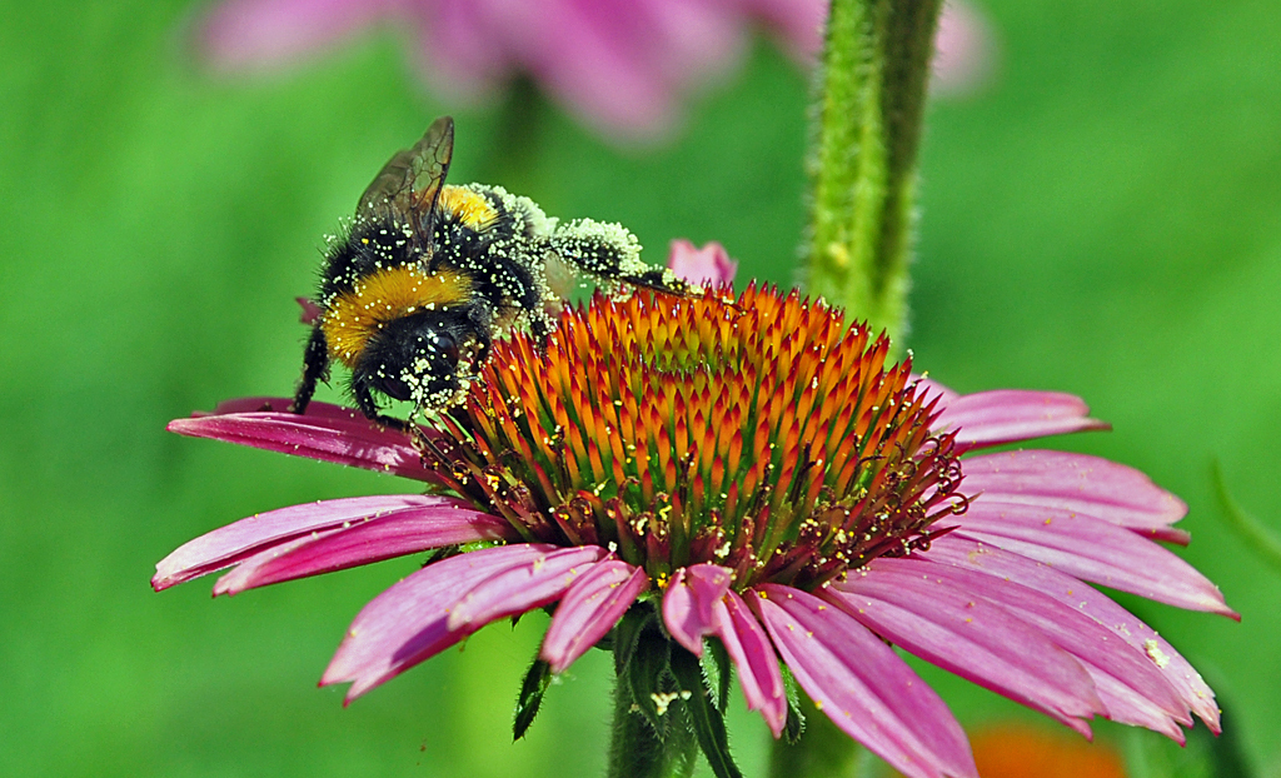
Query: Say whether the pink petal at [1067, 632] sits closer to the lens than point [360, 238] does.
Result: Yes.
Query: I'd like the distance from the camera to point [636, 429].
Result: Depth: 14.0 cm.
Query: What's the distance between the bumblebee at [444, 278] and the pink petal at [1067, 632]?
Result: Roughly 4.8 cm.
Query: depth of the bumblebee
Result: I'd estimate 14.8 cm.
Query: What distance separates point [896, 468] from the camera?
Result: 14.4 cm from the camera.
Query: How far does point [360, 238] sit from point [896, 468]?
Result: Straight line: 3.9 cm.
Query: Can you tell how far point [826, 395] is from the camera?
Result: 14.6 cm from the camera.
